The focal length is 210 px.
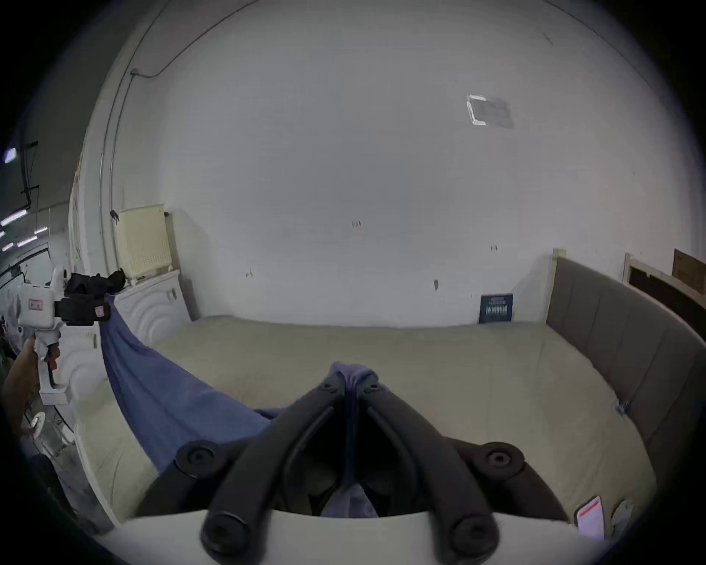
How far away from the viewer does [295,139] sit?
0.81 metres

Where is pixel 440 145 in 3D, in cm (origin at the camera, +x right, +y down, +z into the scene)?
(36.6, -57.7, 70.3)

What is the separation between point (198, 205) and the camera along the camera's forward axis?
1.03 metres

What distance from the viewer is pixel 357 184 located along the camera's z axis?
830mm

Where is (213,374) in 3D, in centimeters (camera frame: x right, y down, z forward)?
(-53.1, 35.0, 63.4)

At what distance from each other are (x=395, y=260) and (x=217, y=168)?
3.697 ft

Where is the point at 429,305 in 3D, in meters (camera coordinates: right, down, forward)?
(0.351, 0.104, 0.920)

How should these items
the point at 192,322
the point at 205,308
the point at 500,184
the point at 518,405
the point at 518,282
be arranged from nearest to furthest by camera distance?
1. the point at 518,405
2. the point at 500,184
3. the point at 518,282
4. the point at 192,322
5. the point at 205,308

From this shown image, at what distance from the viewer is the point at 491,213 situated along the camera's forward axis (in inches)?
29.20

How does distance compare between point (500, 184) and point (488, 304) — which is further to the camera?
point (488, 304)

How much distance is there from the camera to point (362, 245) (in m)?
0.91

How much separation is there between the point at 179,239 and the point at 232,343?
955mm

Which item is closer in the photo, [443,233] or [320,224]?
[443,233]

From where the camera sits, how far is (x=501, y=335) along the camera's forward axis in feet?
2.35

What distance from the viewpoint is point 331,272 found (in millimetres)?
973

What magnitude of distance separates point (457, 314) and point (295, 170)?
1.01 metres

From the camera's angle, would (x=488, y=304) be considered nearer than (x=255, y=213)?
Yes

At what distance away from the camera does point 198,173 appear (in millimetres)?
963

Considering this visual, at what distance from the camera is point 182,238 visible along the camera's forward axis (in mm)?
1144

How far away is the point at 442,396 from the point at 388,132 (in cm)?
98.8

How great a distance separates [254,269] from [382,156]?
85.4cm

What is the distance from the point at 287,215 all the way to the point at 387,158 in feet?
1.72

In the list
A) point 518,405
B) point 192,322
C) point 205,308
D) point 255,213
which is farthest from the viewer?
point 205,308
